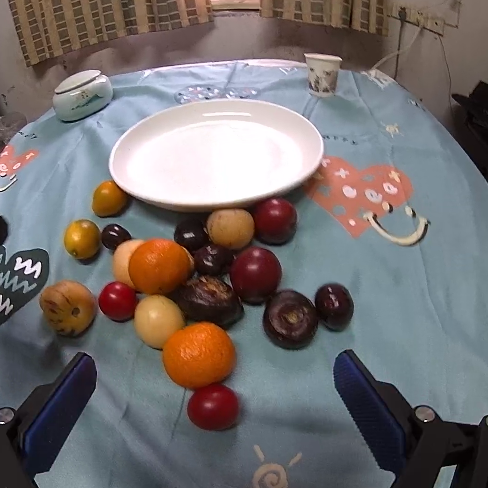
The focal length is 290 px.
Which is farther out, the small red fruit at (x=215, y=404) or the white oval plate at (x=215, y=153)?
the white oval plate
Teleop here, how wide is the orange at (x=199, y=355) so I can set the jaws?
4.5 centimetres
